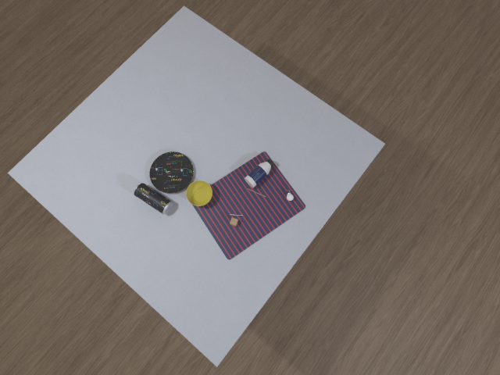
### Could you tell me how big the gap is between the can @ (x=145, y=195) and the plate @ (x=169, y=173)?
0.4 inches

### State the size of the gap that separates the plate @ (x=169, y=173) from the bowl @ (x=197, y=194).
0.8 inches

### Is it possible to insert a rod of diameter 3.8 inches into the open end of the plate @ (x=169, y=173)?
Yes

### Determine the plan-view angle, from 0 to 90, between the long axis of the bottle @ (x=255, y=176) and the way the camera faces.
47 deg

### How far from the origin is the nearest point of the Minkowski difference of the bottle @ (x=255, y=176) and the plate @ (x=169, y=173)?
7.4 inches

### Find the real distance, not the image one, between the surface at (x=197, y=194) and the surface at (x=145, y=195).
6.9 inches

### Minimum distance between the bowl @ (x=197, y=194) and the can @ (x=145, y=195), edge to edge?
2.2 inches

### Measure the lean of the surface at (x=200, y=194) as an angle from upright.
89 deg

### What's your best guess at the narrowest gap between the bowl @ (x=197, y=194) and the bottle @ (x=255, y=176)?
4.8 inches

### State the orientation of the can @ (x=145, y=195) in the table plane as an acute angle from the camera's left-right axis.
33 deg

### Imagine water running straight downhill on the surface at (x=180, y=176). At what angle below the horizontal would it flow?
0 deg

